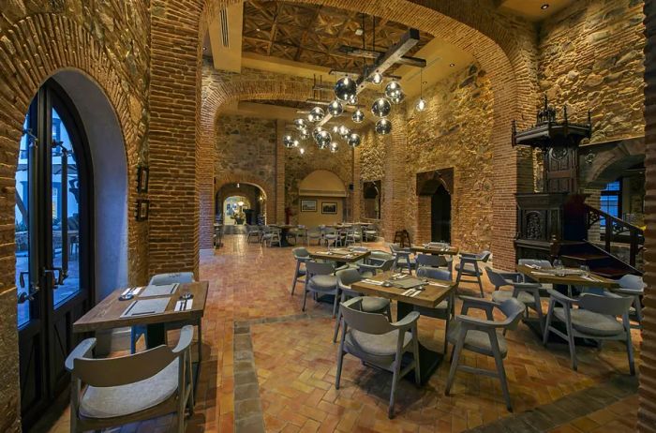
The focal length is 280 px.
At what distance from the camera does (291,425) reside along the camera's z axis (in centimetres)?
189

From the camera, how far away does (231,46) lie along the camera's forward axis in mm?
6535

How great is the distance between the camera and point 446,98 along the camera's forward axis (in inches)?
333

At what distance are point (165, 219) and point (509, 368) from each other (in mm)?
4027

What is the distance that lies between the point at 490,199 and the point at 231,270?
6474 millimetres

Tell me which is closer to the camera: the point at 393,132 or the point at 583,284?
the point at 583,284

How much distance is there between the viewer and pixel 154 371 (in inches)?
55.4

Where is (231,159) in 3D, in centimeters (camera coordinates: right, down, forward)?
(-410, -242, 1217)

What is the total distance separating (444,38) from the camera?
5.84 m

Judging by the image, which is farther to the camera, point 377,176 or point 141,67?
point 377,176

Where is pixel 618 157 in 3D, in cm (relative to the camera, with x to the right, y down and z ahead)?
(512, -103, 503)

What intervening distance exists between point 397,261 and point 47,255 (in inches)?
178

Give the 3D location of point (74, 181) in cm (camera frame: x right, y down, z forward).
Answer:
(-237, -33, 266)

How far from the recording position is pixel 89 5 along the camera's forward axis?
212cm

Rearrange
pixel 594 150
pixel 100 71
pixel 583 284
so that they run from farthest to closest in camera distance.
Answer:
pixel 594 150 → pixel 583 284 → pixel 100 71

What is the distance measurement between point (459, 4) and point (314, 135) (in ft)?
12.4

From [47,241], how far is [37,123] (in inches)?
34.0

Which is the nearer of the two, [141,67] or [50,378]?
[50,378]

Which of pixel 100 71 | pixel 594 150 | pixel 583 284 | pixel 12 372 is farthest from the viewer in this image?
pixel 594 150

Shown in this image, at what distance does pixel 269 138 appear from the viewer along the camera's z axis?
41.4 feet

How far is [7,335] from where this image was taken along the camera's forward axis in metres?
1.31

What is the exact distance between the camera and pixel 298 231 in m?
10.8

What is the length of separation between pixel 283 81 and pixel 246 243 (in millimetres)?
6108
